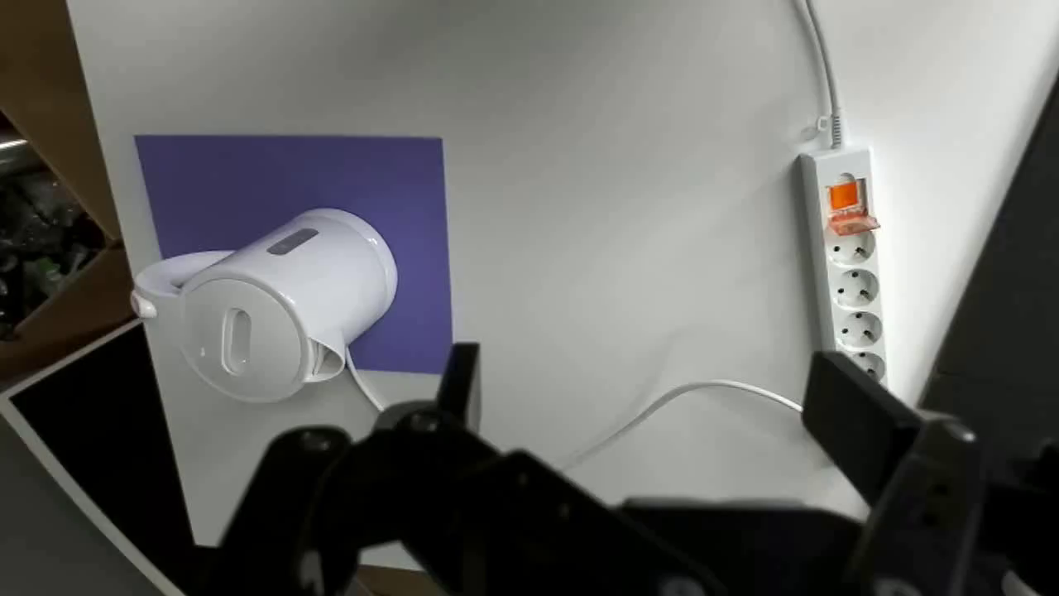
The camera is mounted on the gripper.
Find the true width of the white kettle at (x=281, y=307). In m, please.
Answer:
0.136 m
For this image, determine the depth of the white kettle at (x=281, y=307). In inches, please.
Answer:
19.9 in
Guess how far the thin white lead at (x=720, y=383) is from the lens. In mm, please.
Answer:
652 mm
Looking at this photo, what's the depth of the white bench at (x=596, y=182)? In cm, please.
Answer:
59.0 cm
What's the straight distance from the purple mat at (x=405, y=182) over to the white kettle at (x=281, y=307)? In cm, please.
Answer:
18.4 cm
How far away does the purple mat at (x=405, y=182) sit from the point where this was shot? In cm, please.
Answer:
61.4 cm
